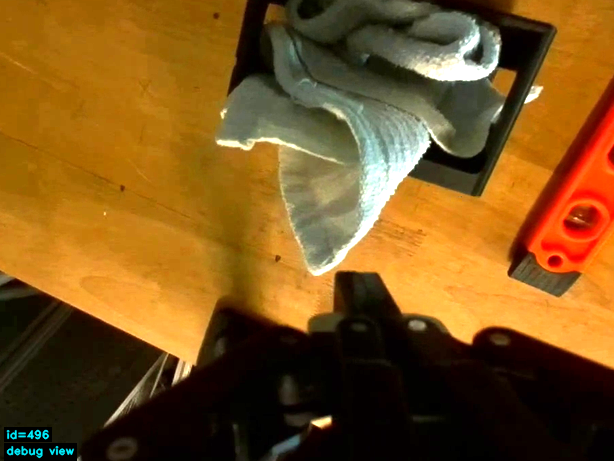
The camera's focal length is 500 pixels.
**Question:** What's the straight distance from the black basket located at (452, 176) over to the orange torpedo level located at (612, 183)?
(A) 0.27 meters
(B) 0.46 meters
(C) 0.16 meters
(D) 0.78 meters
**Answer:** (C)

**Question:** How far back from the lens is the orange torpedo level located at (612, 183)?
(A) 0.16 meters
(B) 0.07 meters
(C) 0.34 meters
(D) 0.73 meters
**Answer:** (C)

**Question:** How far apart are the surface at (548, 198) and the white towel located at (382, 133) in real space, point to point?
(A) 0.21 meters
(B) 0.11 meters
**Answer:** (A)

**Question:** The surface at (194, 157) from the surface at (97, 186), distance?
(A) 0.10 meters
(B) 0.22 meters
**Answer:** (A)

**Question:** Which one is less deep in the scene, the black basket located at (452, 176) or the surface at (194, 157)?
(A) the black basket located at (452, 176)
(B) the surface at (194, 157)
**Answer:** (A)

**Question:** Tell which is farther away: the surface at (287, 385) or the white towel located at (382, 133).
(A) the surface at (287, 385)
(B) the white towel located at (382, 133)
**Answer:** (B)

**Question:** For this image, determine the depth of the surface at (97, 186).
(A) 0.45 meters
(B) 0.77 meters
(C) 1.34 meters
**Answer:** (A)

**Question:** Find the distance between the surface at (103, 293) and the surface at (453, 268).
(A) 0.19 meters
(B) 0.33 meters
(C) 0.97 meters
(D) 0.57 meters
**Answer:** (B)

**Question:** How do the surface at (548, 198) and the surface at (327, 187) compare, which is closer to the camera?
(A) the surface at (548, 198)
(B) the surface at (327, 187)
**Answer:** (B)

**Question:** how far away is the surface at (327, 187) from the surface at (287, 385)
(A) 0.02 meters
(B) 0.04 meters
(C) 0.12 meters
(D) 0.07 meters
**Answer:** (C)

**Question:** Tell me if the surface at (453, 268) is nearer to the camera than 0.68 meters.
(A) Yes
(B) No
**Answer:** (A)

